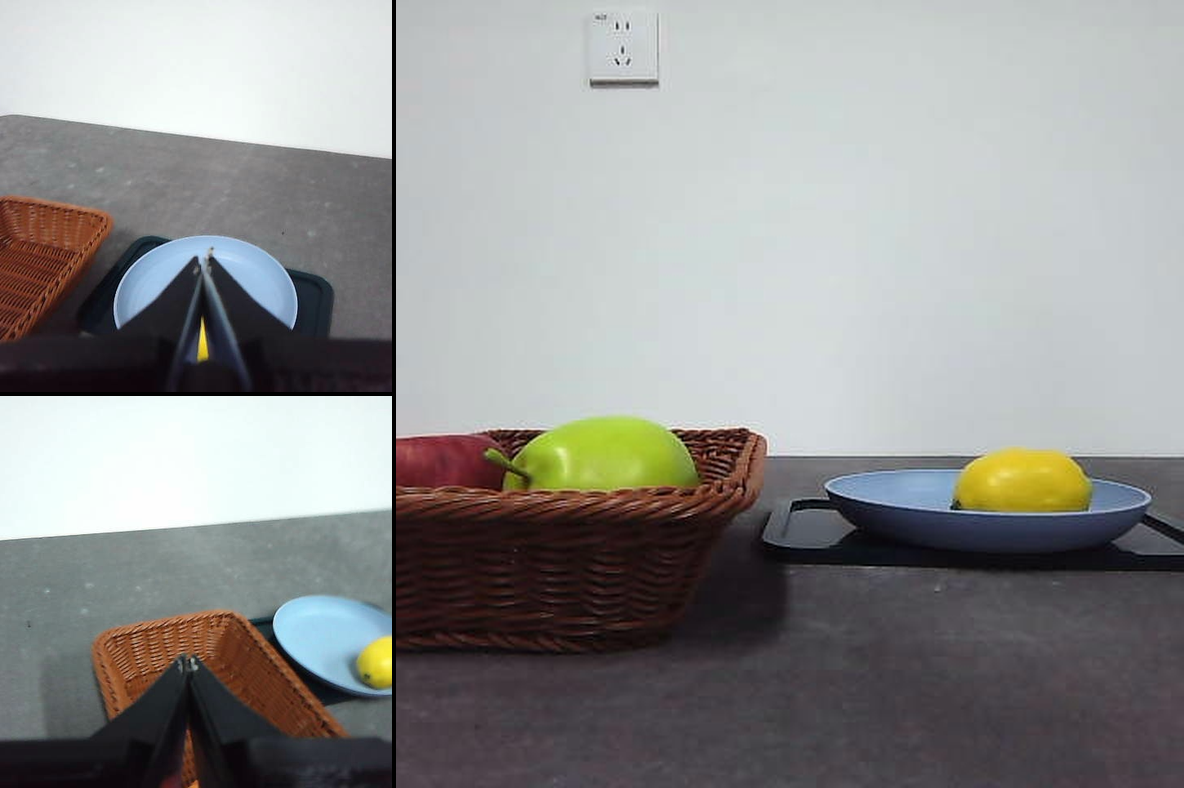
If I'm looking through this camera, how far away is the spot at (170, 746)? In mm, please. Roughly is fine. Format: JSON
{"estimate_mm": 93}
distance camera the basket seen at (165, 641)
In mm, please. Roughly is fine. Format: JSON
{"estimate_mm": 452}
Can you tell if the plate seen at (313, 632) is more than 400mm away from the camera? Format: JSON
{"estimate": true}
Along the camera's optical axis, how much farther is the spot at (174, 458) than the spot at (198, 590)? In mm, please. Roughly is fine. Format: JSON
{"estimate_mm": 118}
